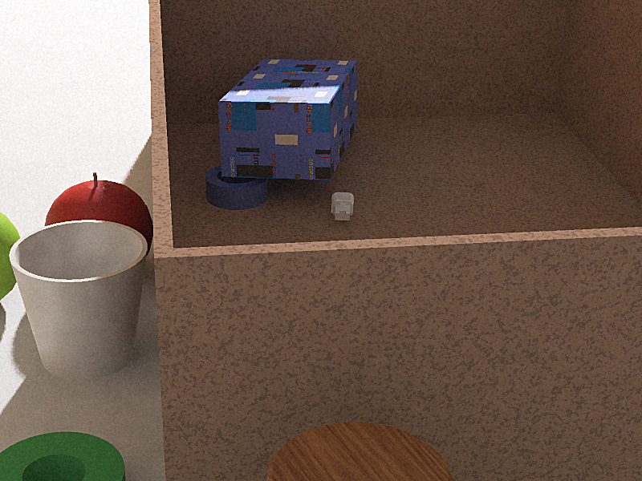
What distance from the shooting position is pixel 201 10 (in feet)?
3.353

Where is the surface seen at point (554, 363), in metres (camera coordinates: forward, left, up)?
(0.522, -0.108, -0.057)

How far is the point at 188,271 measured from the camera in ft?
1.552

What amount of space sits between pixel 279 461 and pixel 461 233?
17.91 inches

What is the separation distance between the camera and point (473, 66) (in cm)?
108.4

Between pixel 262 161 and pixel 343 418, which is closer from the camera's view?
pixel 343 418

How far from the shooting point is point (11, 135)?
1.042m

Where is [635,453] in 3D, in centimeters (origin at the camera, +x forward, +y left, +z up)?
(55.3, -15.5, -10.5)

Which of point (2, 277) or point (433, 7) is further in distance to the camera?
point (433, 7)

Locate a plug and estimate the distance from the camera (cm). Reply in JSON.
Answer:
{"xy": [343, 205], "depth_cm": 88.3}

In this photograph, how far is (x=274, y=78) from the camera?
0.954 metres

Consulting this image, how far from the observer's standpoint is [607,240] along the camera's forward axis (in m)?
0.495

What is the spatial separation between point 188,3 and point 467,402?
0.602m

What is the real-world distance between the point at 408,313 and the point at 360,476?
89 millimetres

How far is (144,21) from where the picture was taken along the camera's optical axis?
1390mm

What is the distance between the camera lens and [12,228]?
0.750 m

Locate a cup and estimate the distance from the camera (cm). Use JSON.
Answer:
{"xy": [82, 309], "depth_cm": 65.5}

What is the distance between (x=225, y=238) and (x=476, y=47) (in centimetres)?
36.1
